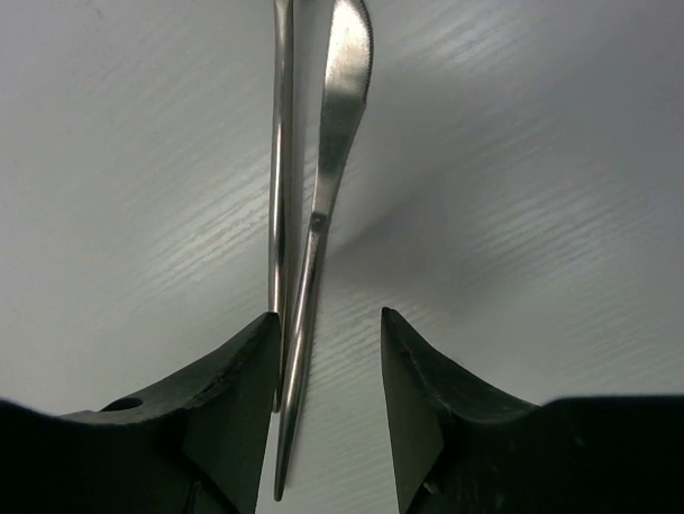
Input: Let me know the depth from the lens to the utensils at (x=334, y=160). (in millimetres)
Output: 157
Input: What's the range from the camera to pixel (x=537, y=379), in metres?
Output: 0.174
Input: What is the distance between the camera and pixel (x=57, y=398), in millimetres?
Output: 220
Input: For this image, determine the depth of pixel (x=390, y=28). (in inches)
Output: 5.7
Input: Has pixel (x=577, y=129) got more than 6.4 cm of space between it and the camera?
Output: Yes.
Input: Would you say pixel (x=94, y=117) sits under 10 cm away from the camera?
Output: No.
